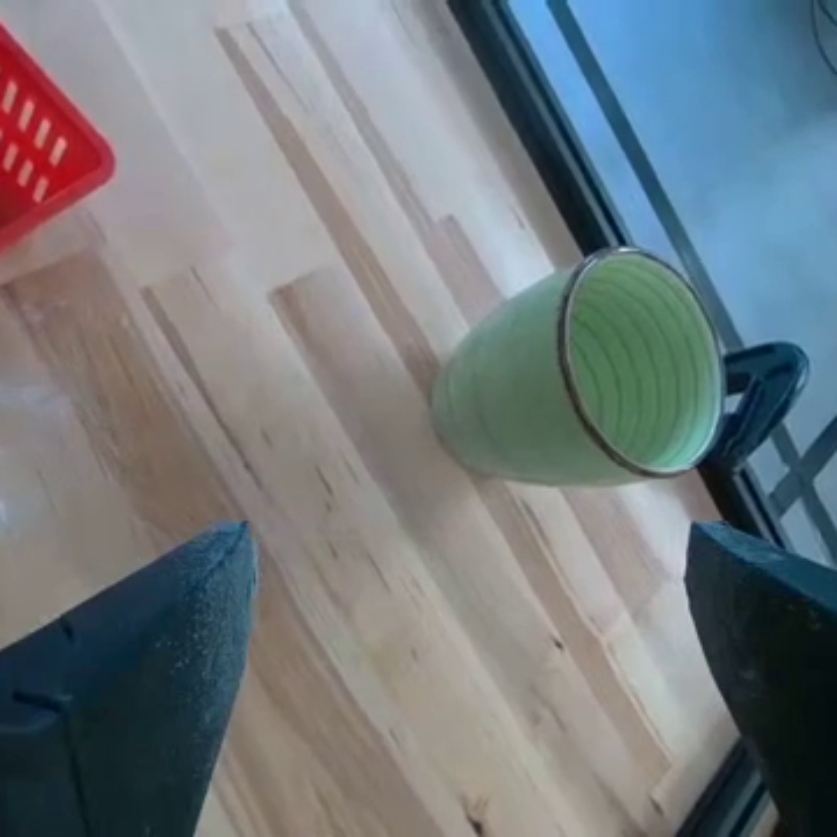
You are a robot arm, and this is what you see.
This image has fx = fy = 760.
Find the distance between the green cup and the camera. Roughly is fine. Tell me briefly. Maybe 26cm.
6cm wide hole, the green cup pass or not No.
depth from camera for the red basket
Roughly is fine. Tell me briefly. Around 25cm.
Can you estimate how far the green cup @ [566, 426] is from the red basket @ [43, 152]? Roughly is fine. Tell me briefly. The distance is about 20cm.
